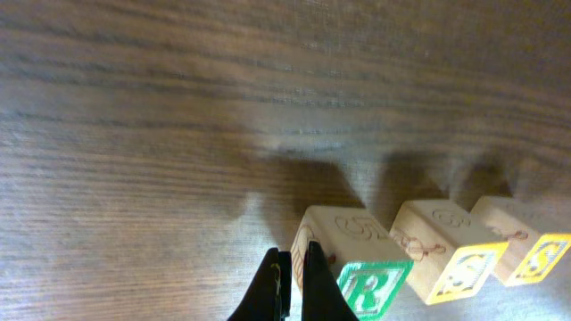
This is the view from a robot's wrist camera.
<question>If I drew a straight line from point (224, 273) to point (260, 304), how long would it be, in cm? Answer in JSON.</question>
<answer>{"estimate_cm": 5.6}</answer>
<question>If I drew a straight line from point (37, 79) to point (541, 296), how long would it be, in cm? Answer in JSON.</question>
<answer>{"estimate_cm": 35.3}</answer>
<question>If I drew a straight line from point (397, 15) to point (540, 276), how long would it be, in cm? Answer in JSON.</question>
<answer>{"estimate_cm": 14.7}</answer>
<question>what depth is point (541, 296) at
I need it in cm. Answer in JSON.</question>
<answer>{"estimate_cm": 24.3}</answer>
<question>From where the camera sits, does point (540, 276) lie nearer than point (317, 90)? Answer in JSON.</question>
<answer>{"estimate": false}</answer>
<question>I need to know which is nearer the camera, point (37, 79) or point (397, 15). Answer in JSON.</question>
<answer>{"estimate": "point (37, 79)"}</answer>
